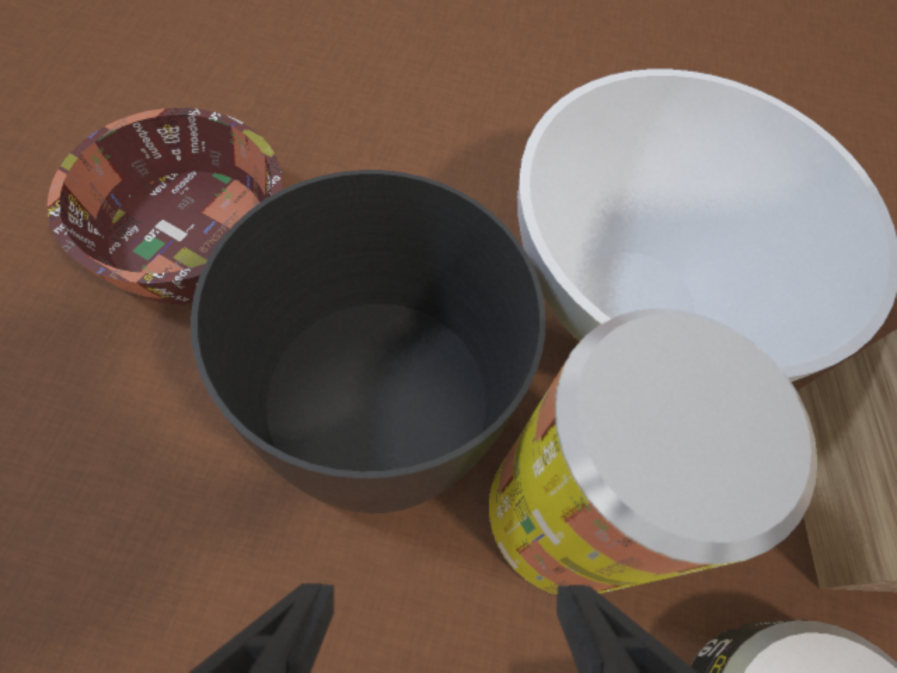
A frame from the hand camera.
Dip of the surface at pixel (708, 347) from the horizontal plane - 0°
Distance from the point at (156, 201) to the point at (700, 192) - 273 millimeters
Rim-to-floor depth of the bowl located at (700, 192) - 76 millimeters
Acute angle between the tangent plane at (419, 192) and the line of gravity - 0°
